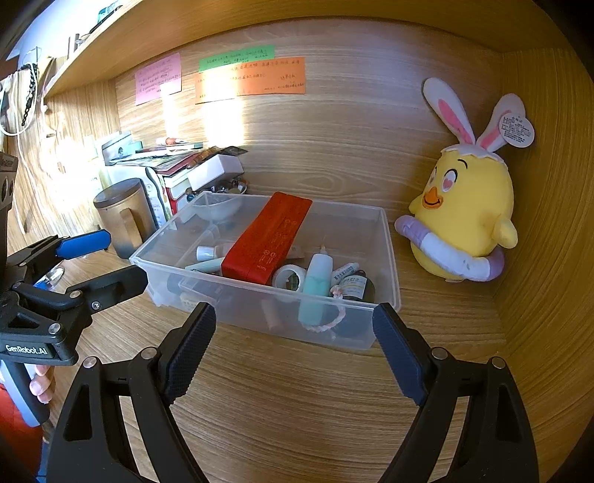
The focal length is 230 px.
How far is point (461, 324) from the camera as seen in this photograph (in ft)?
0.68

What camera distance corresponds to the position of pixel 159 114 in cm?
36.8

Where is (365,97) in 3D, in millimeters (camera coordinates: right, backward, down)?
(108, -276, -221)

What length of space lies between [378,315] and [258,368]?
0.14 meters

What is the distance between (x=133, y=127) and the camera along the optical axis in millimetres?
396

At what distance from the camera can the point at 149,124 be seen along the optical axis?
1.264ft

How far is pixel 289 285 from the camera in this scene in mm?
242

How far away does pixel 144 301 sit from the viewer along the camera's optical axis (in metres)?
0.25

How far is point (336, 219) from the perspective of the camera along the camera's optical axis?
0.29 metres

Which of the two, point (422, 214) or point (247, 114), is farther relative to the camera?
point (247, 114)

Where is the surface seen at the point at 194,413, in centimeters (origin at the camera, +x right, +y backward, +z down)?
(-8.5, -14.8, 14.5)

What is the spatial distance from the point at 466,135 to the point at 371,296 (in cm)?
25.3

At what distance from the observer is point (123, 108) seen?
36.6cm

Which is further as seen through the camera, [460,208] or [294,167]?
[294,167]

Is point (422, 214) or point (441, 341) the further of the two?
point (422, 214)

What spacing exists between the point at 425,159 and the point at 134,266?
38.7 centimetres

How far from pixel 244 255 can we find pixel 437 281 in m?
0.25
